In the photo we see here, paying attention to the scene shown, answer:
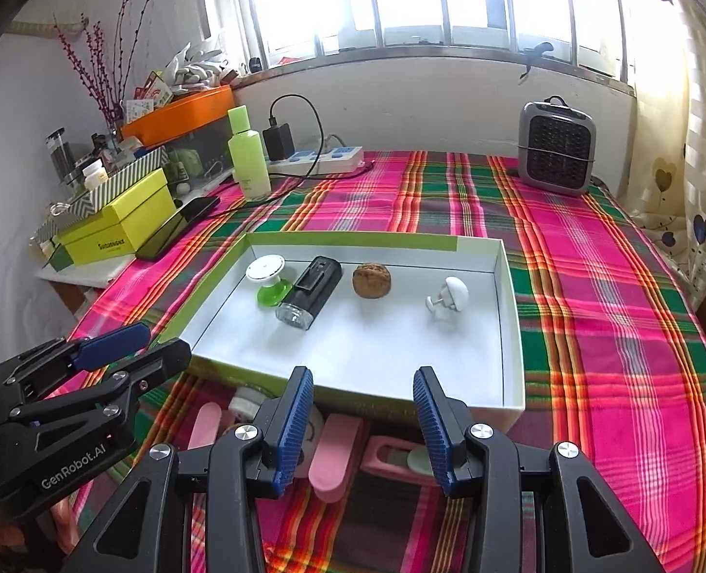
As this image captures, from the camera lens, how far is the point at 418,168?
17.94 inches

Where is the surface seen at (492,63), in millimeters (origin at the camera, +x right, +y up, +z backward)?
(274, 453, -427)

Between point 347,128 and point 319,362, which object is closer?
point 319,362

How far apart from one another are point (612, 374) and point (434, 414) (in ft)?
0.571

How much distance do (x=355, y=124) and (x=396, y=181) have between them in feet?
0.922

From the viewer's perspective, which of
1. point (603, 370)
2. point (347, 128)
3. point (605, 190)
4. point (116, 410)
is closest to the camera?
point (116, 410)

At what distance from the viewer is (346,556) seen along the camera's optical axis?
0.105 m

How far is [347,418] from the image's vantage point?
151mm

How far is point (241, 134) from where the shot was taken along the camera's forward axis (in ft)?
1.248

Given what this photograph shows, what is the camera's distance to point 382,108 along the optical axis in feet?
1.849

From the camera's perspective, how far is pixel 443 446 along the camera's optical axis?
71 mm

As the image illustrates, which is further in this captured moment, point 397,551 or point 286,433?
point 397,551

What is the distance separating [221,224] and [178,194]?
0.971 feet

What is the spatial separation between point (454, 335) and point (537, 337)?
65mm

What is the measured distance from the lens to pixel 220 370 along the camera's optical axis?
0.173 m

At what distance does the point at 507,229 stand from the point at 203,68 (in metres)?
0.661

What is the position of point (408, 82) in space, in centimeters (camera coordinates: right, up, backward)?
(11.2, 42.8, -51.0)

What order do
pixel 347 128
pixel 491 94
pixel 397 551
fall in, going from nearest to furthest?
1. pixel 397 551
2. pixel 491 94
3. pixel 347 128

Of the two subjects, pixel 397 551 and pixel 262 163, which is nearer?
pixel 397 551

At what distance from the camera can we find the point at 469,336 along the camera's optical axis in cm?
19.8

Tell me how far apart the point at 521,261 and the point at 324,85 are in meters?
0.570

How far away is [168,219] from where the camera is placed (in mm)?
487

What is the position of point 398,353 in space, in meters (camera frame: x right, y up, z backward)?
(0.031, -0.045, -0.197)
